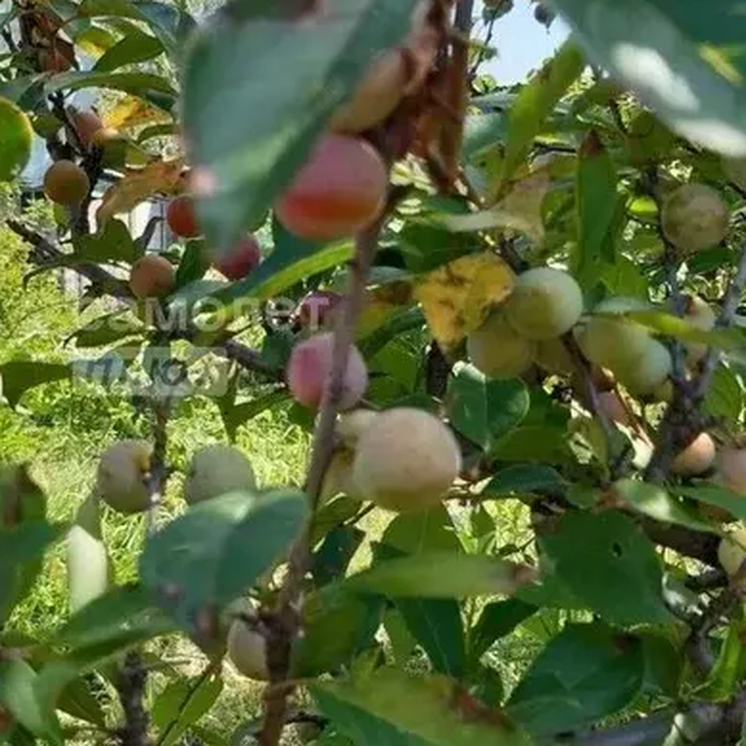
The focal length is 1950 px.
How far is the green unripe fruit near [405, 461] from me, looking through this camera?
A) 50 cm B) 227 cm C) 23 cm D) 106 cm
A) 50 cm
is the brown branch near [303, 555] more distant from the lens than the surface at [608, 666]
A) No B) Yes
A) No
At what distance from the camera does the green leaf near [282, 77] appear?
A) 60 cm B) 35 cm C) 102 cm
B) 35 cm
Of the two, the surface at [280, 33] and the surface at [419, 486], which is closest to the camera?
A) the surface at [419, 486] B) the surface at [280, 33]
B) the surface at [280, 33]
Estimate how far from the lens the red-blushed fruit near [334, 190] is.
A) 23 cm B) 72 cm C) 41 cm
C) 41 cm
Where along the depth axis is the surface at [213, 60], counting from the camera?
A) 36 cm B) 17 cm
A) 36 cm
